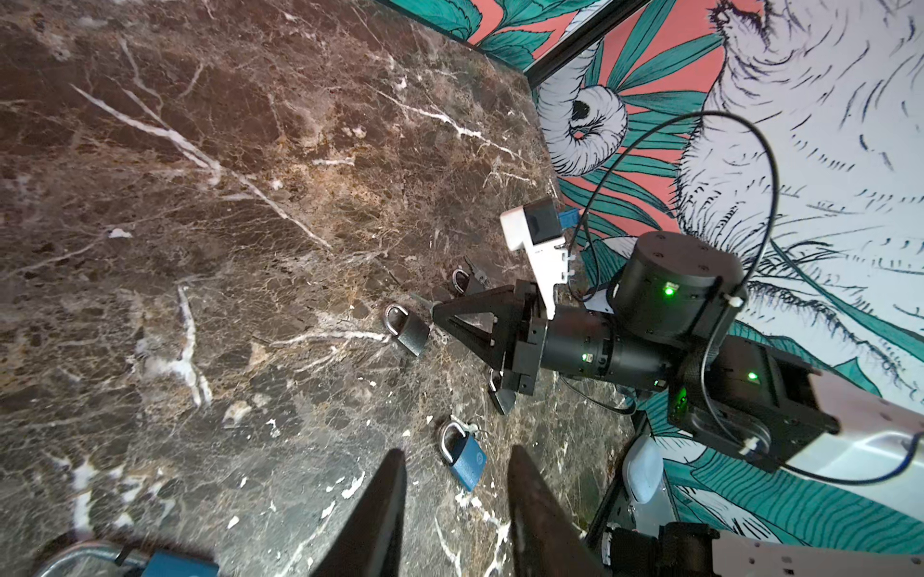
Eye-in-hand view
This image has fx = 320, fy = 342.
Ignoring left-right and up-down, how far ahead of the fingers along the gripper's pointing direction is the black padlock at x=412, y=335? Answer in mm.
191 mm

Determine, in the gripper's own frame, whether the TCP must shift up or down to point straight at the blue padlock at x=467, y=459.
down

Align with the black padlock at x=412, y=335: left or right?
left

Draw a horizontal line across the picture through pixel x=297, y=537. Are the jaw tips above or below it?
above

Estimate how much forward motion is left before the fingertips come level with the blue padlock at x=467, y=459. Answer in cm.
14.6 cm

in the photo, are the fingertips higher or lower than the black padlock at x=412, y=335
lower

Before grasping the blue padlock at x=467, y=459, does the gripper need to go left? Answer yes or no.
no

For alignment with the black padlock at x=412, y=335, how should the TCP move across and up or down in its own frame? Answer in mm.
left: 35 mm and down: 95 mm

